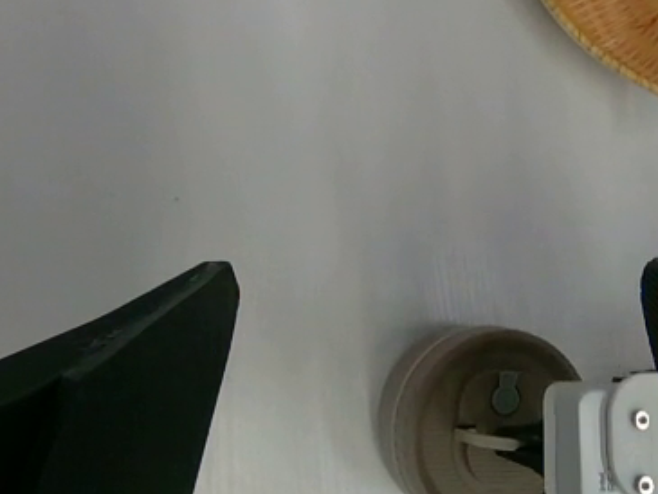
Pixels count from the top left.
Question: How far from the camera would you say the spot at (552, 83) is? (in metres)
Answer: 0.480 metres

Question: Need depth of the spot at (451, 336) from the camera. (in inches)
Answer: 16.0 inches

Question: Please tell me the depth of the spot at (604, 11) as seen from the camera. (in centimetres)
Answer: 48.7 centimetres

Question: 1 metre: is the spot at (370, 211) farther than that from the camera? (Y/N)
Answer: N

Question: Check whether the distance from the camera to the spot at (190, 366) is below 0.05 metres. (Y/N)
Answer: N

